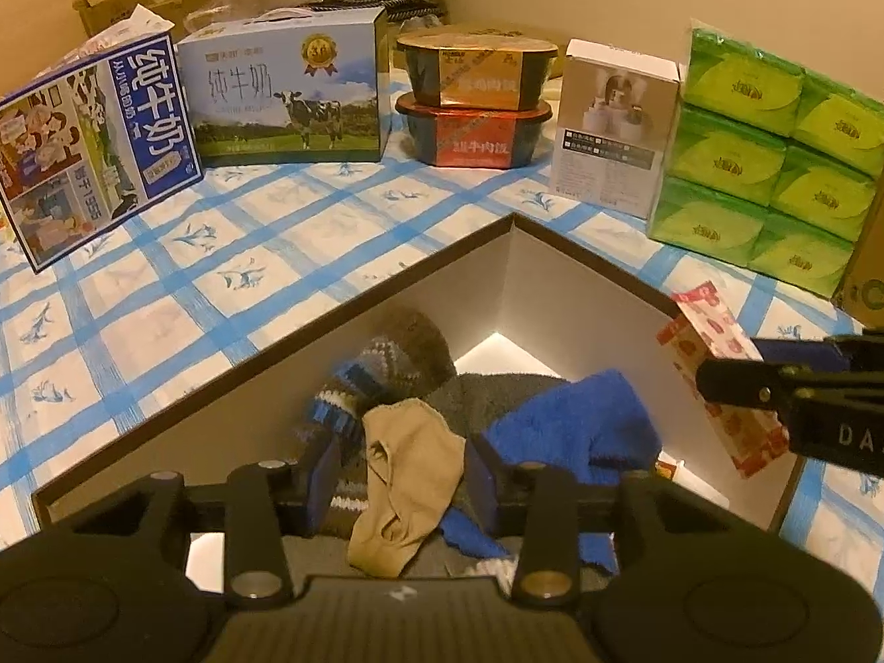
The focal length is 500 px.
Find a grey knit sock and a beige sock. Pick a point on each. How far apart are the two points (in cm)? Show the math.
Grey knit sock: pixel (398, 346), depth ≈ 28.3 cm
Beige sock: pixel (408, 485), depth ≈ 25.8 cm
Difference across the image ≈ 7.5 cm
Depth difference = 28.3 - 25.8 = 2.5 cm
Total distance = √(difference across the image² + depth difference²) = √(7.5² + 2.5²) = 7.9 cm
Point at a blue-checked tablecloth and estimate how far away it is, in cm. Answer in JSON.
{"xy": [153, 300], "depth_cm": 45.6}
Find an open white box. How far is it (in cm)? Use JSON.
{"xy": [510, 273], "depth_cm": 36.4}
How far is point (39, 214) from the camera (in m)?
0.475
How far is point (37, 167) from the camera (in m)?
0.449
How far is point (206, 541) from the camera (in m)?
0.275
